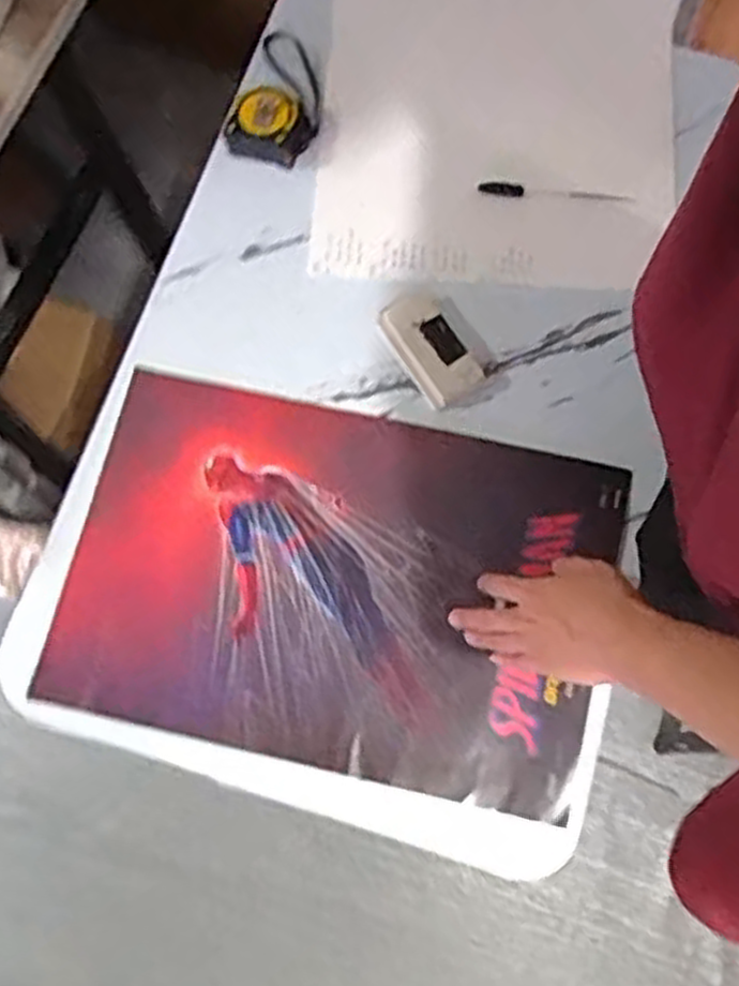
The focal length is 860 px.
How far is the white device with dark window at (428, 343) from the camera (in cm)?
77.9
